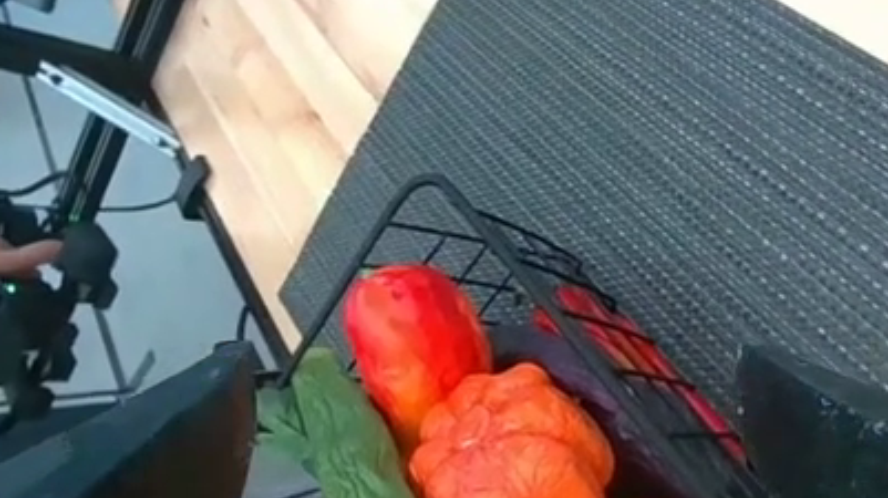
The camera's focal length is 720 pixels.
Sweeping the gripper from the image's right edge toward its left edge, which object does it meet first, the orange pumpkin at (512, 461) or the green cucumber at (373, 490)?
[A] the green cucumber
[B] the orange pumpkin
[B]
If a cloth is pulled across the picture starting from the left edge, which gets covered first: the orange pumpkin or the green cucumber?
[A] the green cucumber
[B] the orange pumpkin
[A]
